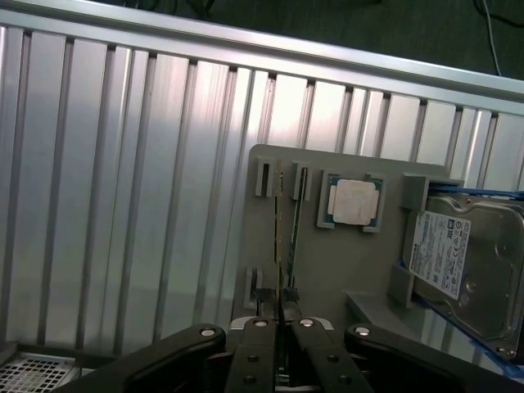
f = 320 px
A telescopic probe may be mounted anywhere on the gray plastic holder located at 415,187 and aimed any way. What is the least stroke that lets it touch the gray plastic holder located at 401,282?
0.059 meters

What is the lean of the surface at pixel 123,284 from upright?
90 degrees

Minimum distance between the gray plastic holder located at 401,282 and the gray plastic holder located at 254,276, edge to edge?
0.132 meters

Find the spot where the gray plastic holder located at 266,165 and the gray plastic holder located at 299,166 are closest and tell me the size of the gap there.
0.017 meters

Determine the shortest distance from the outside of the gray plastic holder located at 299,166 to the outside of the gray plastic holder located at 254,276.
0.076 meters

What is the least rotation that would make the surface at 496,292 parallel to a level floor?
87 degrees

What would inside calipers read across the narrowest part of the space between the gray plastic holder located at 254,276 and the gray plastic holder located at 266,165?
0.072 meters

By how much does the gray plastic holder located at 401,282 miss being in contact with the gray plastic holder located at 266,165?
0.147 meters

